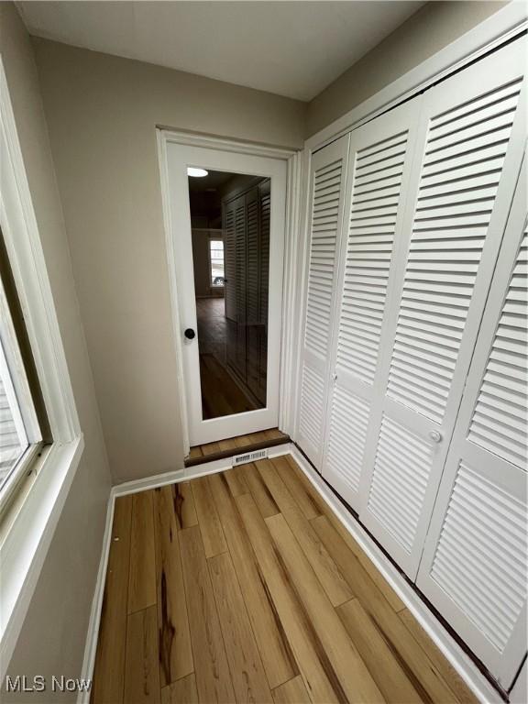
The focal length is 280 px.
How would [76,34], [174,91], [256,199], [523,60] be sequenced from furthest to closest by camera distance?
1. [256,199]
2. [174,91]
3. [76,34]
4. [523,60]

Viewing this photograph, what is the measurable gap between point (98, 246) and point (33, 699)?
5.00ft

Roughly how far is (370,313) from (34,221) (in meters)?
1.34

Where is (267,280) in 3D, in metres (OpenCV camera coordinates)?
(0.02, -0.50, 1.92)

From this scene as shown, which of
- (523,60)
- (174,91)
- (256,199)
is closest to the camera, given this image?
(523,60)

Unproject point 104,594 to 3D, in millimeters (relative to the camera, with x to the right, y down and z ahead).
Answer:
(-705, 1075, 1232)

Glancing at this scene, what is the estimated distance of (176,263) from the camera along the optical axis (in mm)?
1637

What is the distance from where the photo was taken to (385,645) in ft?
3.58

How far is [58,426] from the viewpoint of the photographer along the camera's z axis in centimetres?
108

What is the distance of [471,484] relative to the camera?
0.96 meters

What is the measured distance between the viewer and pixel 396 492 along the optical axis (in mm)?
1256

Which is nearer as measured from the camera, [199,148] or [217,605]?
[217,605]

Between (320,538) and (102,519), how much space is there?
1.14m

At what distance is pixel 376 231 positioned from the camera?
4.01 feet

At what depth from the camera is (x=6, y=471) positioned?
0.85m

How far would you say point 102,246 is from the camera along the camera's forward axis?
1.36 meters

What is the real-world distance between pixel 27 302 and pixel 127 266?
56 centimetres

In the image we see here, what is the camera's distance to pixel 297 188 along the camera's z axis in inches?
67.6

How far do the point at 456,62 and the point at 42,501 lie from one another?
6.19 feet

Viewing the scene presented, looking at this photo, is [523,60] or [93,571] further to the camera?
[93,571]

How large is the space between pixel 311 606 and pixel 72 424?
1.27 m

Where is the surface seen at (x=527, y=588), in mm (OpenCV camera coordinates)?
(772, 692, 814)

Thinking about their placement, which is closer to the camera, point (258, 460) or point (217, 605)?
point (217, 605)
